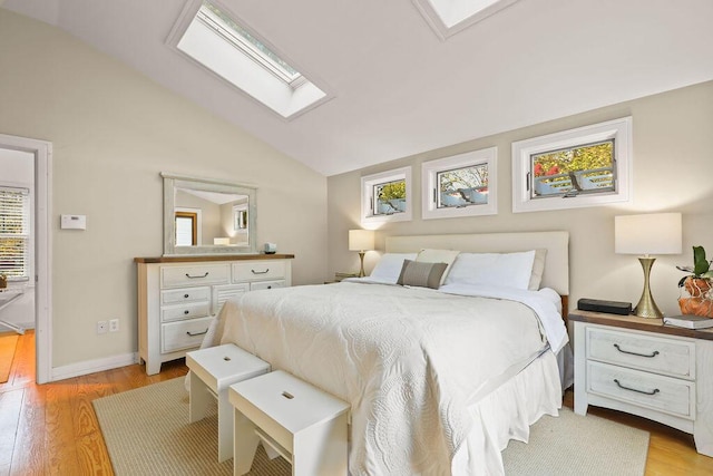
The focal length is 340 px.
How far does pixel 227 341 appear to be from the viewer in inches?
92.7

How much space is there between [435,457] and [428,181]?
2.82 m

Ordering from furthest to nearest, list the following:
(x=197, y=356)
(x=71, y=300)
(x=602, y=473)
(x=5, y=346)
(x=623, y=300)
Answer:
1. (x=5, y=346)
2. (x=71, y=300)
3. (x=623, y=300)
4. (x=197, y=356)
5. (x=602, y=473)

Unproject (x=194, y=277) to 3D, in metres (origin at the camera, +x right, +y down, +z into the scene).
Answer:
(-1.55, 0.37, 3.24)

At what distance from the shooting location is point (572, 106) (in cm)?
257

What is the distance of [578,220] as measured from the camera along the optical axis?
266 centimetres

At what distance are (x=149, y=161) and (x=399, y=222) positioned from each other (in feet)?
8.83

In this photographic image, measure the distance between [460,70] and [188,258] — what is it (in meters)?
2.87

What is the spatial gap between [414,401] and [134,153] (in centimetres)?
339

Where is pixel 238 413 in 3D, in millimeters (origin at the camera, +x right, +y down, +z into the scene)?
(-546, 813, 1571)

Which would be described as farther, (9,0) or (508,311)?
(9,0)

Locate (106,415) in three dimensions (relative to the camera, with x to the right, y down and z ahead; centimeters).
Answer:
(-164, 116, 221)

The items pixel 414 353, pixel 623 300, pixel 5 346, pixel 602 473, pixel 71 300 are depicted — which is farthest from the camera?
pixel 5 346

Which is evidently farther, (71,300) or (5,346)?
(5,346)

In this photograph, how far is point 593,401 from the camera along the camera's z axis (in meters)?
2.14

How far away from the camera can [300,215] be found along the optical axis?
4602 mm

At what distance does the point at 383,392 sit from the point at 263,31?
2.56m

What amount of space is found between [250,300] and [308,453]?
1.20 meters

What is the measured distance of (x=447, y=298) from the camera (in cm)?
229

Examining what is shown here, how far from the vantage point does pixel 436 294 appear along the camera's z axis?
8.02ft

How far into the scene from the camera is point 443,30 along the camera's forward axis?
221 centimetres

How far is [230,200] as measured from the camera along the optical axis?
3.91 metres

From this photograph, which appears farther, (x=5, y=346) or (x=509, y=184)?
(x=5, y=346)
